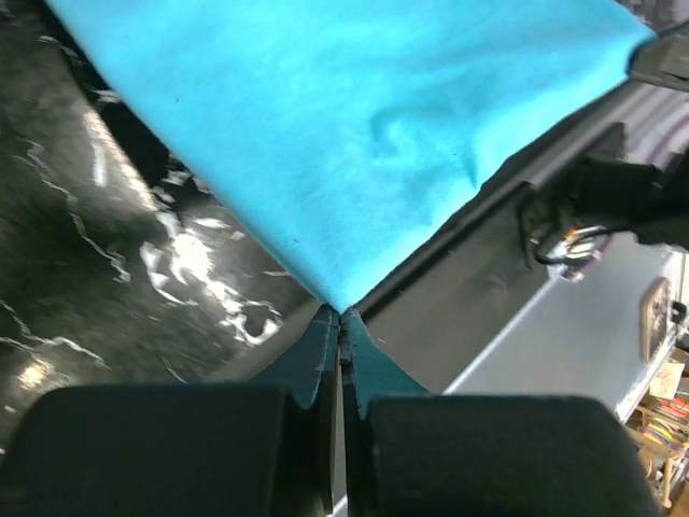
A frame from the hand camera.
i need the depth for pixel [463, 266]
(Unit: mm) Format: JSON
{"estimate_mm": 350}

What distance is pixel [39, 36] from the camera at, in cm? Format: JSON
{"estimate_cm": 16}

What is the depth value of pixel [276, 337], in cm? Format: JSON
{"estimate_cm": 26}

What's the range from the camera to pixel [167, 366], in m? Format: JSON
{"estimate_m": 0.22}

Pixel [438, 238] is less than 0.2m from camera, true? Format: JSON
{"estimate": false}

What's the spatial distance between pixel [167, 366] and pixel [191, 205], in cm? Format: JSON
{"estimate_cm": 9}

